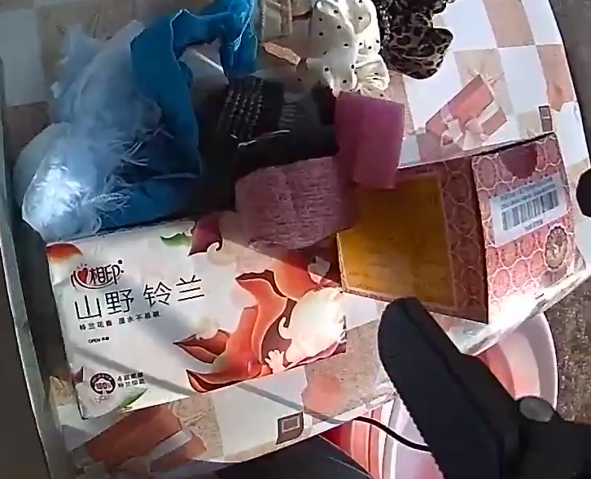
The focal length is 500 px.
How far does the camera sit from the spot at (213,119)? 290 mm or so.
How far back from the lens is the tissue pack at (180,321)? It's 240 mm away.
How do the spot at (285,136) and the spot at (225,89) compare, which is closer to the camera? The spot at (285,136) is closer to the camera.
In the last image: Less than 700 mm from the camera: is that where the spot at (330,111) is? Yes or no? Yes.
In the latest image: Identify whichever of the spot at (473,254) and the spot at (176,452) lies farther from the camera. The farther one is the spot at (176,452).
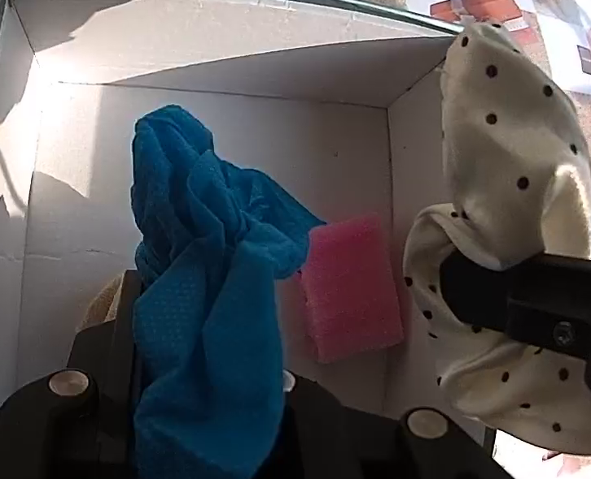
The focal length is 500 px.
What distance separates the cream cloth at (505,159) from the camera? Looks like 92 mm.
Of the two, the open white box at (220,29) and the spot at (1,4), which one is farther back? The open white box at (220,29) is the more distant one.
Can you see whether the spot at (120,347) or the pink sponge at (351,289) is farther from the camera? Looks like the pink sponge at (351,289).
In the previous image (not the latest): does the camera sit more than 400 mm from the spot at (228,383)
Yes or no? No.
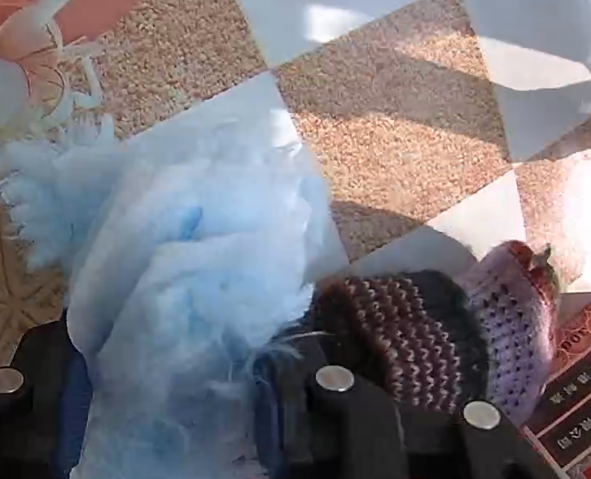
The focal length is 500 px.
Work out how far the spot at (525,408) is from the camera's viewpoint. 135 mm from the camera.
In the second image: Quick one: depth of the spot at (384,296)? Approximately 258 mm.
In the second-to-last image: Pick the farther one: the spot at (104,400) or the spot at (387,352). That's the spot at (387,352).
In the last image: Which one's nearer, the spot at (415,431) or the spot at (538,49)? The spot at (415,431) sits closer.
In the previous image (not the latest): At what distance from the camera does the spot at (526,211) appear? Approximately 91 mm.
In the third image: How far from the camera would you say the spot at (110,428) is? Looks like 101 mm.
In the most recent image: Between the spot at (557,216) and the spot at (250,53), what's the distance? Straight line: 129 mm.
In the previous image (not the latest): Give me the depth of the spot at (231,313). Approximately 77 mm.
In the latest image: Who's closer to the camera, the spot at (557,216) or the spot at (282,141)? The spot at (282,141) sits closer.
